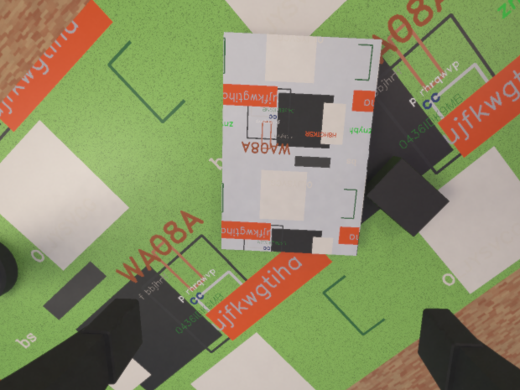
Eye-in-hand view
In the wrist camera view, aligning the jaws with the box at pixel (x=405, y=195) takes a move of 144 millimeters to the right and 4 millimeters up.
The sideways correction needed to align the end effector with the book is 17 millimeters to the right.
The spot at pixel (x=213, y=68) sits 298 millimeters from the gripper's fingertips.
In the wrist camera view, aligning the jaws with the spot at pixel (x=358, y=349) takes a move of 111 millimeters to the right and 225 millimeters down.
